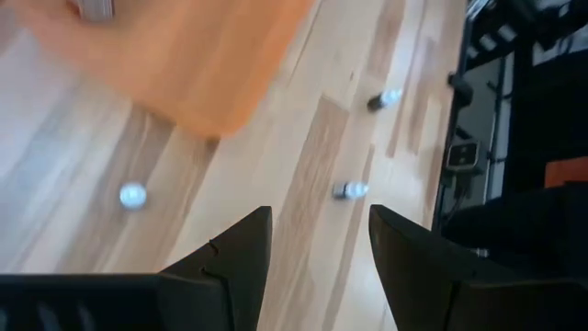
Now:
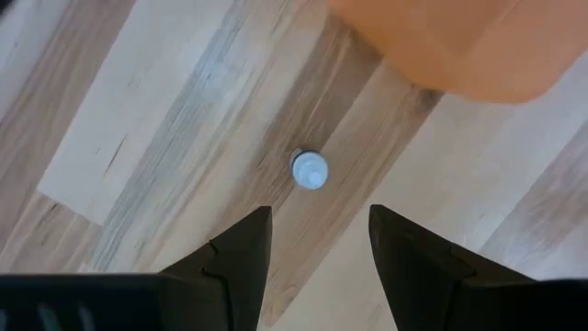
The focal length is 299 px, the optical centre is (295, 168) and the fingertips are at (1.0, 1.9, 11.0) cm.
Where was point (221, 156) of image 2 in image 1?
[62, 204]
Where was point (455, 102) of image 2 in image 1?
[228, 146]
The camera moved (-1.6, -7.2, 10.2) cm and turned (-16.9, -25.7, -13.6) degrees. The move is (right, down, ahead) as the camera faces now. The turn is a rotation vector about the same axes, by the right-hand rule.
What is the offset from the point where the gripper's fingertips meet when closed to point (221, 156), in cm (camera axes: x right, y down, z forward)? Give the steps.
Match in image 1: (62, 204)
Lens distortion: small
With the camera's turn undone = (62, 204) rotated by (16.9, 25.7, 13.6) degrees = (234, 84)
Disparity in y = 84 - 156 = -72 px
Pixels from centre = 84 - 168 = -84 px
Depth = (focal length * move down - pixels from centre * move ahead) / disparity = (299 * (-7.2) - (-84) * 10.2) / (-72) = (-2152.8 - (-856.8)) / (-72) = -1296 / (-72) = 18.0 cm
Right of the camera = (x - centre x) * depth / focal length = (221 - 295) * 18.0 / 299 = -4.5 cm
Down from the camera = (y - centre y) * depth / focal length = (156 - 168) * 18.0 / 299 = -0.7 cm
Offset = (right, down, depth) - fingertips = (-4.5, -0.7, 18.0) - (1.0, 1.9, 11.0) = (-5.5, -2.6, 7.0) cm
Is that point where the fingertips would close? no
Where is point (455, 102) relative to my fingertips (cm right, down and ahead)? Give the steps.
Match in image 1: (228, 146)
Lens distortion: small
With the camera's turn undone = (228, 146) rotated by (16.9, 25.7, 13.6) degrees = (383, 51)
Disparity in x = 383 - 455 = -72 px
Pixels from centre = 383 - 295 = 88 px
Depth = (focal length * move right - pixels from centre * move ahead) / disparity = (299 * (-1.6) - 88 * 10.2) / (-72) = (-478.4 - 897.6) / (-72) = -1376 / (-72) = 19.1 cm
Right of the camera = (x - centre x) * depth / focal length = (455 - 295) * 19.1 / 299 = 10.2 cm
Down from the camera = (y - centre y) * depth / focal length = (102 - 168) * 19.1 / 299 = -4.2 cm
Offset = (right, down, depth) - fingertips = (10.2, -4.2, 19.1) - (1.0, 1.9, 11.0) = (9.2, -6.1, 8.1) cm
Is that point where the fingertips would close? no
